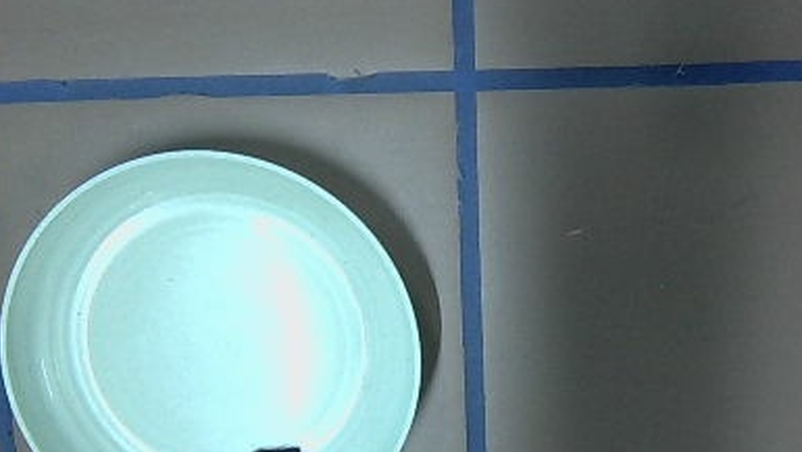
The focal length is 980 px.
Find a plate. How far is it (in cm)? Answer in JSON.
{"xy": [207, 313], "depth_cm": 47.1}
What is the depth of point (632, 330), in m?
0.477
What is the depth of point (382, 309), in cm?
46.5
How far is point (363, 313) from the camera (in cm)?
46.8
